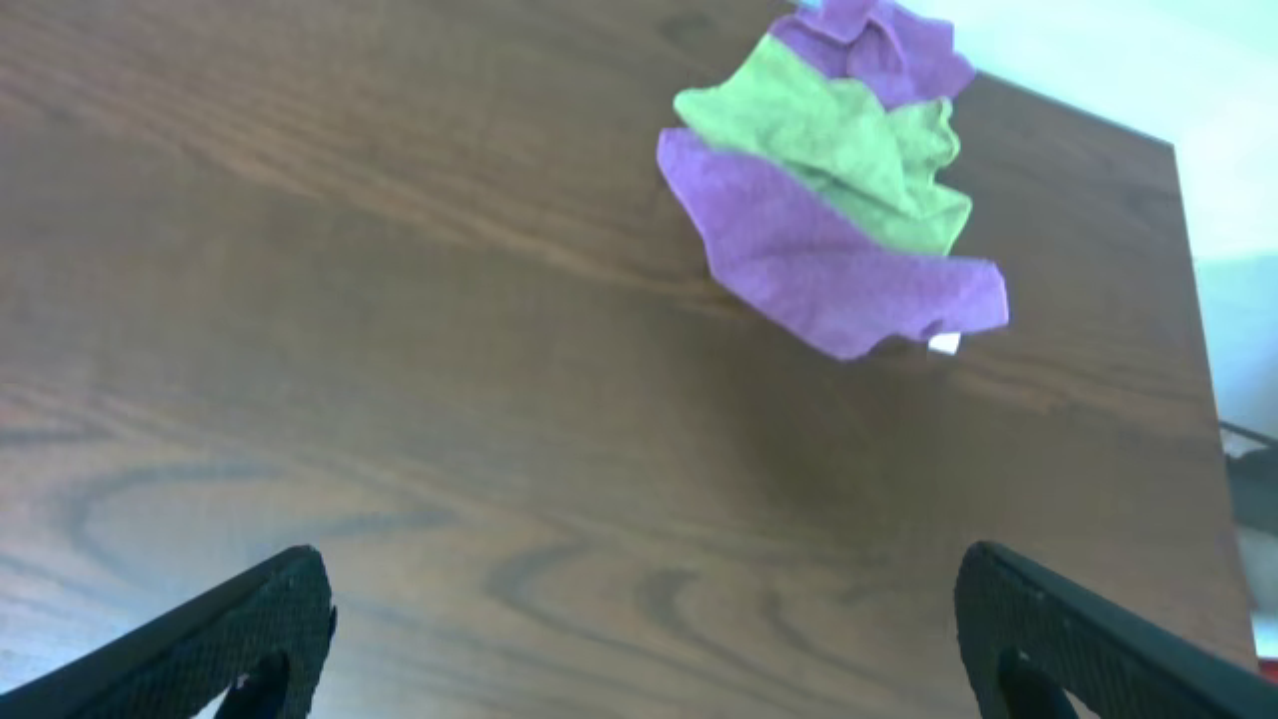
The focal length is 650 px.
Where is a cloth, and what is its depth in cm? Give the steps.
Location: (849, 292)
Opposite edges: (787, 328), (839, 216)
Apparent size = √((839 − 787)² + (328 − 216)²) = 123 px
Physical size ≈ 8.8 cm
Distance = focal length × physical size / apparent size = 650 × 8.8 / 123 = 46.5 cm
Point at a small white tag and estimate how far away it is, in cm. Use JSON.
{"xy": [943, 342], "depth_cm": 51.4}
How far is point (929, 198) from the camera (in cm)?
52.6
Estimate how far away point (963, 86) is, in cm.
56.5
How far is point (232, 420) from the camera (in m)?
0.38
